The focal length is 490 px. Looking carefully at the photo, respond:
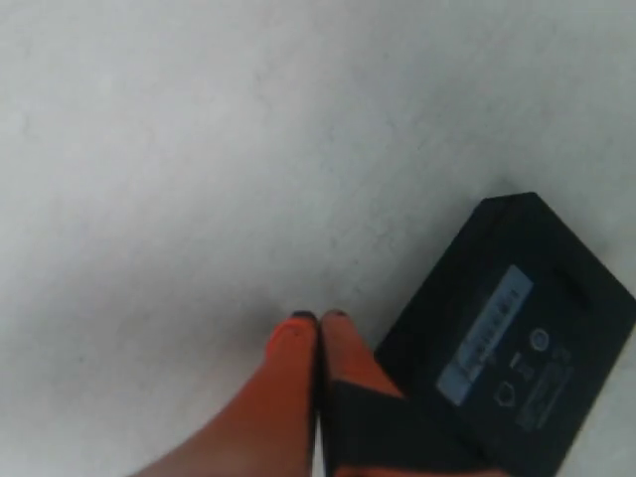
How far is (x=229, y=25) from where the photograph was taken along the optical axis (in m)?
0.139

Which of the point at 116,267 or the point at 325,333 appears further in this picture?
the point at 116,267

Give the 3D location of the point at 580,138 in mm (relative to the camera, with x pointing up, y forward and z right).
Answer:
(28, 176, 94)

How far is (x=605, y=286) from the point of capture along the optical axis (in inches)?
5.37

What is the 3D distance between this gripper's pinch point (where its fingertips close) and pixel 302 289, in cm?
2.3

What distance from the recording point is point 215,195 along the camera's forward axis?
0.133 metres

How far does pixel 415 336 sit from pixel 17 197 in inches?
4.14

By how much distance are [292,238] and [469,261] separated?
0.049 meters

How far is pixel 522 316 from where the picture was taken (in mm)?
126

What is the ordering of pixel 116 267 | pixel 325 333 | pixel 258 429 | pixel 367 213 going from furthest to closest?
1. pixel 367 213
2. pixel 116 267
3. pixel 325 333
4. pixel 258 429

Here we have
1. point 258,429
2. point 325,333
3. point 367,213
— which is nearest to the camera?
point 258,429

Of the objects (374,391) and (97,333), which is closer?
(374,391)

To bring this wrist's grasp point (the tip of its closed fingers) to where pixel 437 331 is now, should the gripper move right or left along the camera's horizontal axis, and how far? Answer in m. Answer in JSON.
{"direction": "right", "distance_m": 0.029}

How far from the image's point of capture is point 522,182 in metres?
0.166

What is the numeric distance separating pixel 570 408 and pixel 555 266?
3.7cm

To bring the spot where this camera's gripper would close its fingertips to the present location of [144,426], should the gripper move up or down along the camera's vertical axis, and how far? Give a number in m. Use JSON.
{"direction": "down", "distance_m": 0.020}

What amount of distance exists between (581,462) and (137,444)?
140 mm

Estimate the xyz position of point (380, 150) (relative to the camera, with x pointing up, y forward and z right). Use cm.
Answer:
(2.0, 15.1, 2.0)

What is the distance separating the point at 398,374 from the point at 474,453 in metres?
0.025

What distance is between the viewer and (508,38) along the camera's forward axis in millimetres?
171

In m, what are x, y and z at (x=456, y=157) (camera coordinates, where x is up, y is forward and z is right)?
(0.019, 0.159, 0.045)

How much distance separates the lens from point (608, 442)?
0.167 metres

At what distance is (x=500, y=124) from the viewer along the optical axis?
16.6 centimetres

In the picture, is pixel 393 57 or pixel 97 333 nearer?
pixel 97 333

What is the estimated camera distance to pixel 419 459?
0.063 meters

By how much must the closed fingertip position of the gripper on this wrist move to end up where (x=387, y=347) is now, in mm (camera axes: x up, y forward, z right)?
(-5, 19, 18)

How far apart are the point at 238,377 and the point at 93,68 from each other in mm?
89
